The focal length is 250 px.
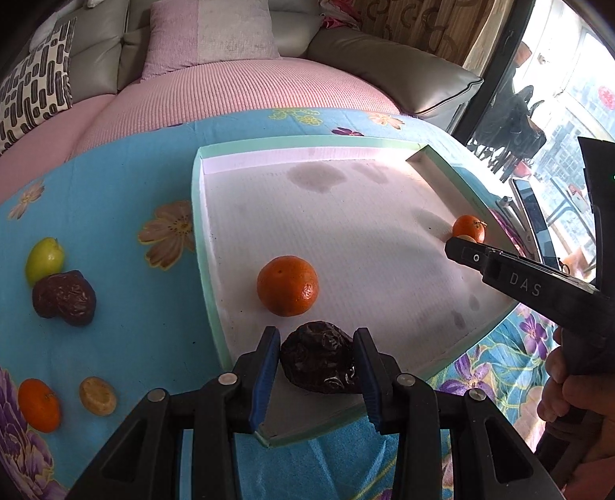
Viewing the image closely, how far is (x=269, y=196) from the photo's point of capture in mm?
209

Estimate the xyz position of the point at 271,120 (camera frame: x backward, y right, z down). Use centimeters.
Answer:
(-30.3, -5.0, -18.0)

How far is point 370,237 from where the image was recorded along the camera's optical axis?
19.9 cm

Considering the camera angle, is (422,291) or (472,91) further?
(472,91)

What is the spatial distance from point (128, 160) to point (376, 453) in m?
0.362

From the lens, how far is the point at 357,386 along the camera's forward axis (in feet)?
0.347

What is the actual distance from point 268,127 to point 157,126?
19.2 centimetres

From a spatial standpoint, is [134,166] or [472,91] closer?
[134,166]

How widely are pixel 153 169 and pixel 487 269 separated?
0.299 m

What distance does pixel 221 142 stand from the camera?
25.3cm

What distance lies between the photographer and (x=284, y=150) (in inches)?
9.03

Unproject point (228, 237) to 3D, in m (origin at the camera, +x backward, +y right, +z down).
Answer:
(-0.176, -0.059, -0.010)

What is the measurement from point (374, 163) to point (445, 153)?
190 mm

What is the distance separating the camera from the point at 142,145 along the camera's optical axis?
23.7 cm

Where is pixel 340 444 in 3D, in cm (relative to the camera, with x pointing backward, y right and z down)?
(-10.6, 1.8, 11.0)

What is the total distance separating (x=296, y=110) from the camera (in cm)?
33.5

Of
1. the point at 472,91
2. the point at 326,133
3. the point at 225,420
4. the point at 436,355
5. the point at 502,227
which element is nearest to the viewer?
the point at 225,420

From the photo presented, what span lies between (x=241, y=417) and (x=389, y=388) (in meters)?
0.050

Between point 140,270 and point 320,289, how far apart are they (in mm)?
134

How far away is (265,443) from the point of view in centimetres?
8.0

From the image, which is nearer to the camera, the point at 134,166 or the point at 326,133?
the point at 134,166

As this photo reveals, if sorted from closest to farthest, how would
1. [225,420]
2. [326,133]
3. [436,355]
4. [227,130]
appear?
[225,420]
[436,355]
[227,130]
[326,133]

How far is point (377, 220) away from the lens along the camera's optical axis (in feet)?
0.699
